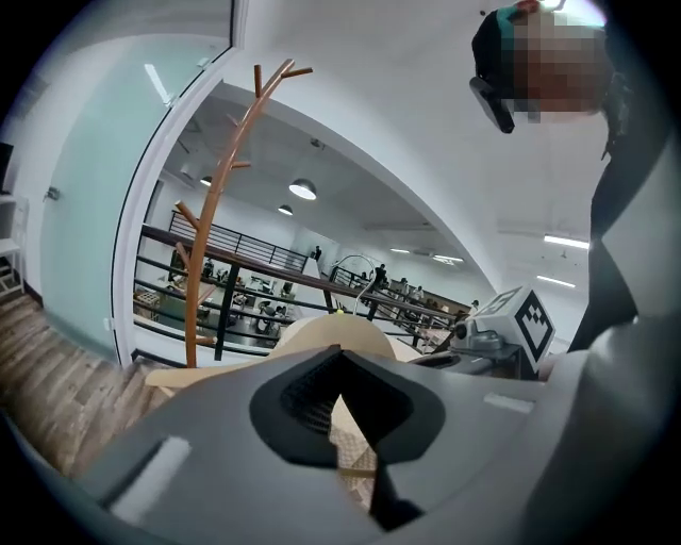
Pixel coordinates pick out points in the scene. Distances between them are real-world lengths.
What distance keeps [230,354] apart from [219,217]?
667.1 cm

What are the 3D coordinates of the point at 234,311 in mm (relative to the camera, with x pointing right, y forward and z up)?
(-806, 1080, -315)

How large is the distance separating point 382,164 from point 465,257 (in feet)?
9.71

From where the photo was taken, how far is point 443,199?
6.458 feet

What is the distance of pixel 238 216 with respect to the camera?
5951 millimetres

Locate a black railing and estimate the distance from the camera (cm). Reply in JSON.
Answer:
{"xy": [244, 265], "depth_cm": 102.6}

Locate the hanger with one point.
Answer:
(324, 337)

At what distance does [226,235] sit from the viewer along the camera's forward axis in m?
5.95

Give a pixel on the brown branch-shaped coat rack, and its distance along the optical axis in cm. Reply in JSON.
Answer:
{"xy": [212, 214], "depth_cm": 32.8}

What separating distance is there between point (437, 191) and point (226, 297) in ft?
8.73

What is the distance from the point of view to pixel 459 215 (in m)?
2.27

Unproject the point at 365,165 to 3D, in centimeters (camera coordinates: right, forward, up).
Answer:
(25.5, 145.2, 106.2)

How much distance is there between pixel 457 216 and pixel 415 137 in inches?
56.54

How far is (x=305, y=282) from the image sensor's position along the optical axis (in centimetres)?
127.2

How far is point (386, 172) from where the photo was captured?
146.0 cm

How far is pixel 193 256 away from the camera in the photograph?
327 millimetres

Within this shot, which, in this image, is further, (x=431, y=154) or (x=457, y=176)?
(x=457, y=176)

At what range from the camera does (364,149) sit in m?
1.25

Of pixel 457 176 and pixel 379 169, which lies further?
pixel 457 176
